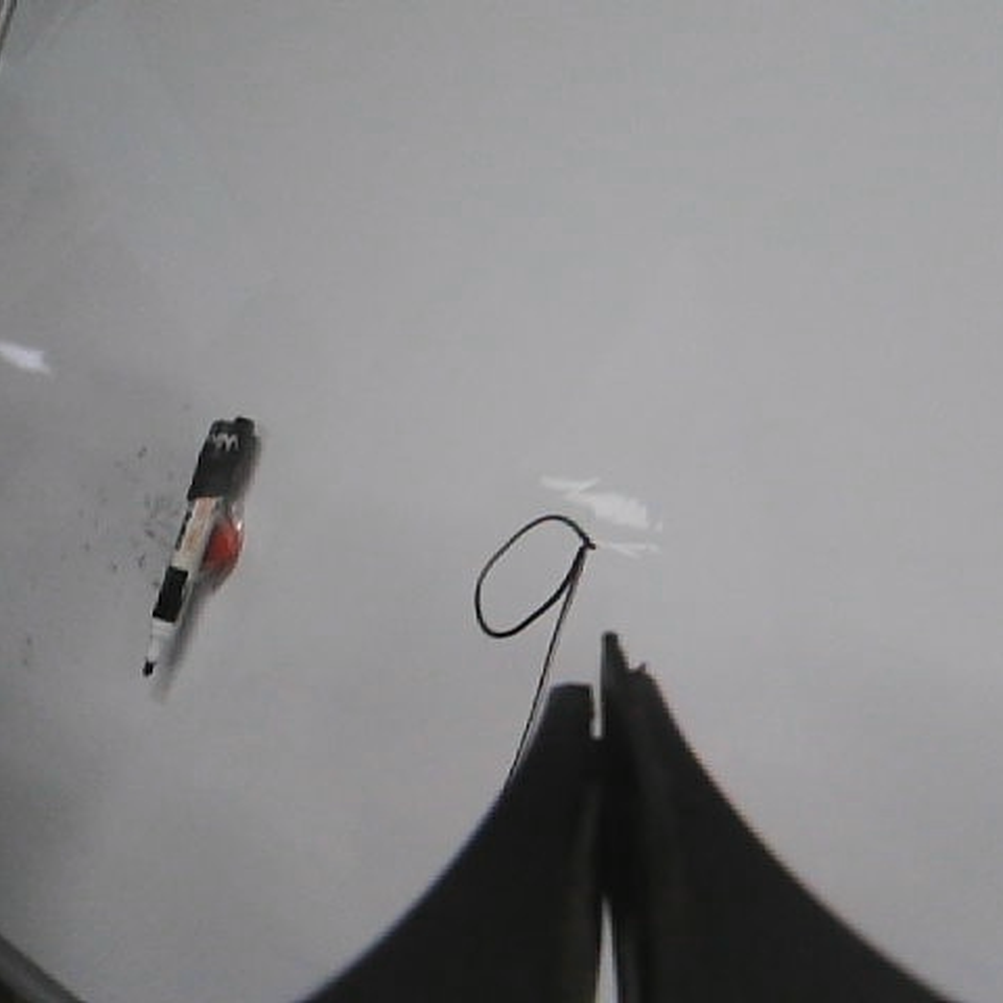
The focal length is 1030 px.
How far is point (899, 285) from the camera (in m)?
0.415
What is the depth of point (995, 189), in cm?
40.2
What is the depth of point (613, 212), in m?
0.490
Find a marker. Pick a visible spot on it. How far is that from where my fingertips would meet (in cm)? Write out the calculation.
Where the fingertips would meet: at (615, 759), depth ≈ 11.7 cm
Marker: at (230, 444), depth ≈ 55.2 cm
Ahead = object depth - fingertip depth = 55.2 - 11.7 = 43.5 cm
Right of the fingertips ≈ -19.4 cm
Down from the fingertips ≈ -5.0 cm
Total distance = sqrt(ahead^2 + right^2 + down^2) = sqrt(43.5^2 + (-19.4)^2 + (-5.0)^2) = 47.9 cm
